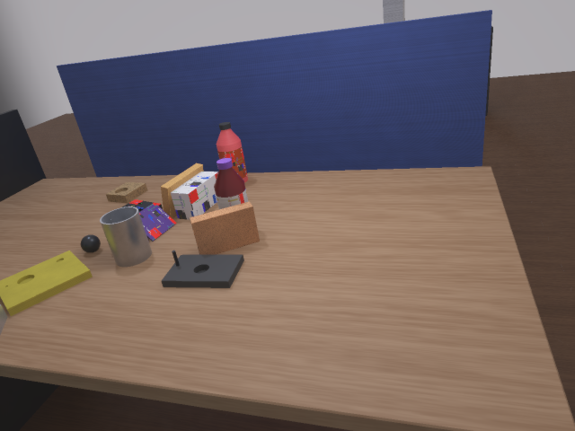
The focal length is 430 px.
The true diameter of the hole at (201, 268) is 2.9 cm.
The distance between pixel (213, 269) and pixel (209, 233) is 8.6 cm.
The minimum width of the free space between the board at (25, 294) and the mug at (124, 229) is 5.1 cm.
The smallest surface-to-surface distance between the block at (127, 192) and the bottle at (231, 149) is 22.8 cm.
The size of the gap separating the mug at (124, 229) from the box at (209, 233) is 10.6 cm.
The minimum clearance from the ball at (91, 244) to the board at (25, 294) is 2.0 cm.
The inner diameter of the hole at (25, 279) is 3.2 cm.
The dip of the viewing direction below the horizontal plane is 27°.
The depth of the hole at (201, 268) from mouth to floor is 1.3 cm.
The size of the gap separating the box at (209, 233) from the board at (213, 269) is 0.6 cm.
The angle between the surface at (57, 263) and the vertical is 87°.
